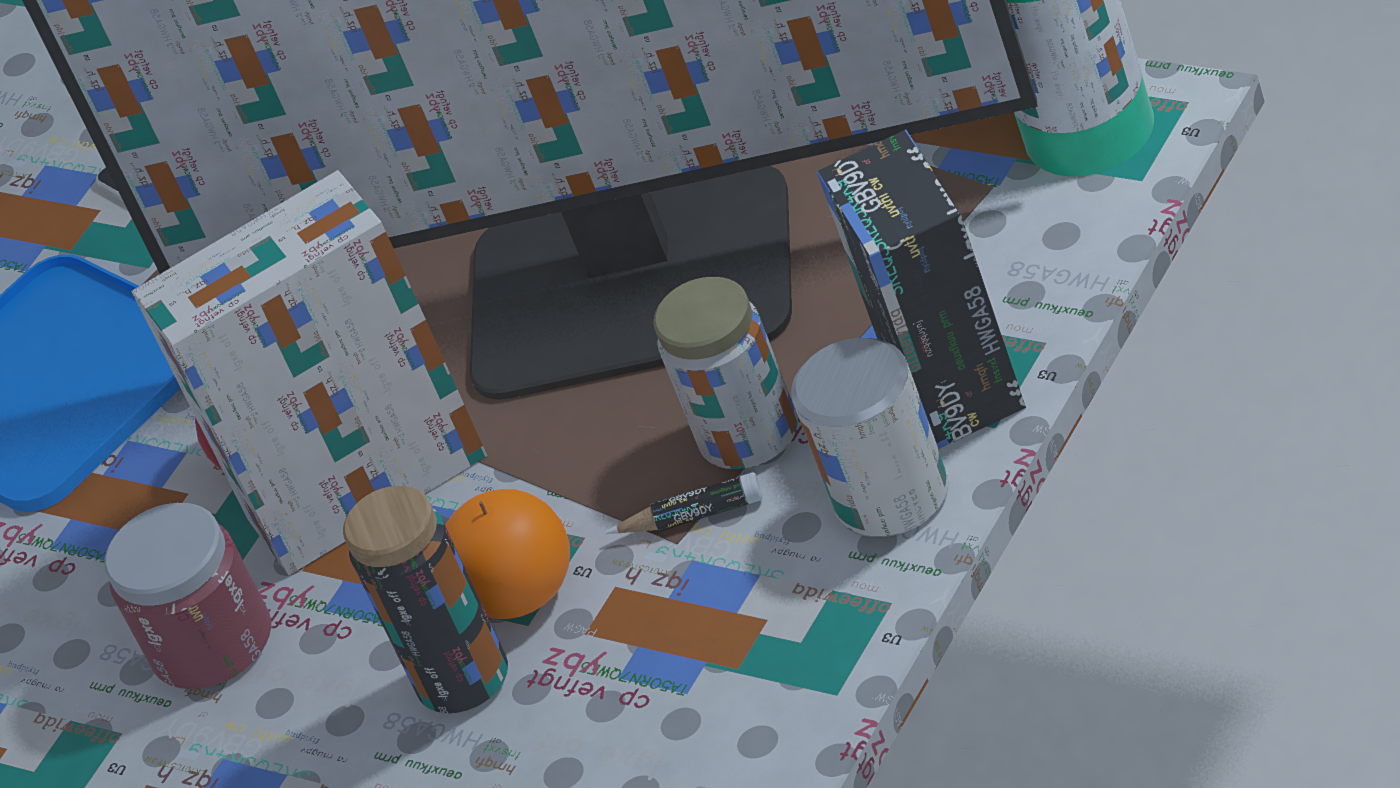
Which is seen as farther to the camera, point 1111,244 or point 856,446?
point 1111,244

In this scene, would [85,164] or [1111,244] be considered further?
[85,164]

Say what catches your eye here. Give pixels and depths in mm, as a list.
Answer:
- marker (693, 505): 3035 mm
- box (310, 367): 3032 mm

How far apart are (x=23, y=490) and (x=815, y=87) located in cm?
61.1

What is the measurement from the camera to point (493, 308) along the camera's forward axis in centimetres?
322.8

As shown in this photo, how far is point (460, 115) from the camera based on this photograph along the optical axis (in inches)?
122.29

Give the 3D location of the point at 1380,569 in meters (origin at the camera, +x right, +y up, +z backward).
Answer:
(0.525, -0.135, -3.715)

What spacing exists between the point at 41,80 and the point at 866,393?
0.898 metres

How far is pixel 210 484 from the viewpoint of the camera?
3.202 metres

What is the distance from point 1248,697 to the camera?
366.3 centimetres

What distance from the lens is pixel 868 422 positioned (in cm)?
291.8

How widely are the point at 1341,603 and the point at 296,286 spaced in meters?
1.054

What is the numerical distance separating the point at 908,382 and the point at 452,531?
304mm

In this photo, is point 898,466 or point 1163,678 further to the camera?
point 1163,678

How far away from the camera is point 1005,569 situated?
12.555ft

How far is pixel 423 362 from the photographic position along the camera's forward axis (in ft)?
10.085

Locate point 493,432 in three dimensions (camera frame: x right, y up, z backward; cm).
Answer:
(-13.5, -2.5, -315.8)

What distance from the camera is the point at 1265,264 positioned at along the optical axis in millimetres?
3984
